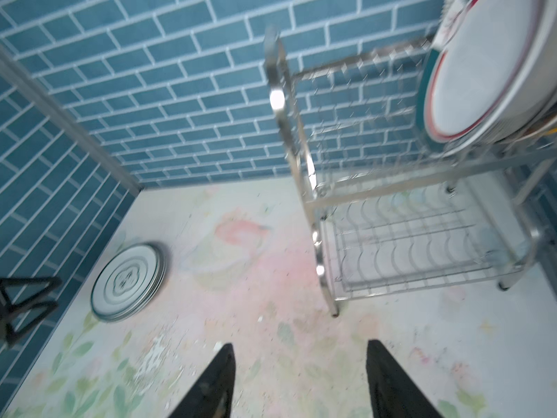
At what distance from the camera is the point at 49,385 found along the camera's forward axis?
21.78 inches

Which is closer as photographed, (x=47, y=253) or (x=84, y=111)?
(x=47, y=253)

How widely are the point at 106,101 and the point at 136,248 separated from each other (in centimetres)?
38.8

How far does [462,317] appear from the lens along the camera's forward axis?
0.395 meters

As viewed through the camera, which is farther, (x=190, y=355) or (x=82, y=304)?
(x=82, y=304)

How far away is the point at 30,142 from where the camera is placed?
68.2 cm

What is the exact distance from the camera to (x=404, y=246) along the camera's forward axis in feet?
1.643

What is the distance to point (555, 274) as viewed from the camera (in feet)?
1.284

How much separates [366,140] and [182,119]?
1.703 ft

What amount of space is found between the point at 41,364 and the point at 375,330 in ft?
2.542

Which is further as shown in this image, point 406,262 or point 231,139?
point 231,139

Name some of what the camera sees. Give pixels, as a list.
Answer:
- steel dish rack (290, 126)

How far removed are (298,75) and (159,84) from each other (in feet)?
1.407

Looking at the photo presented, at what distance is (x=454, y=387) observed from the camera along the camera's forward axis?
0.346 metres

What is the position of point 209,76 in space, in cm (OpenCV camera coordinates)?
(-16.5, -30.0, 59.2)

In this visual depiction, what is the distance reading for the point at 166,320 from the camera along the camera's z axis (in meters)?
0.562

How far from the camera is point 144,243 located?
0.683 m

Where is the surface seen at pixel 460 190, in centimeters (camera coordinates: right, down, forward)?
(44.3, -4.2, 54.0)
